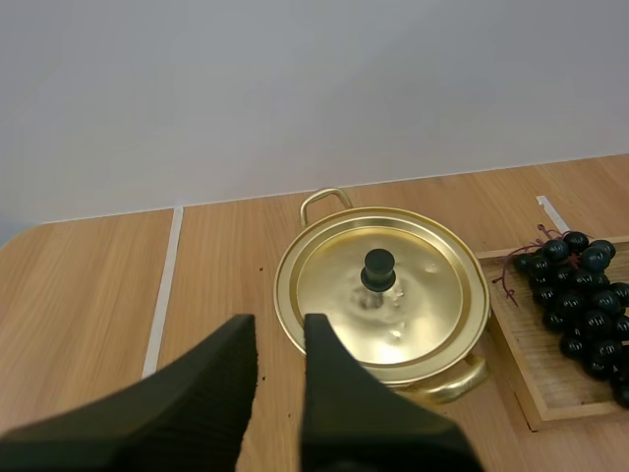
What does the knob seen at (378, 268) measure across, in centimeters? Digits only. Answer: 2.6
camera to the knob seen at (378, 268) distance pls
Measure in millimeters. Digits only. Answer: 289
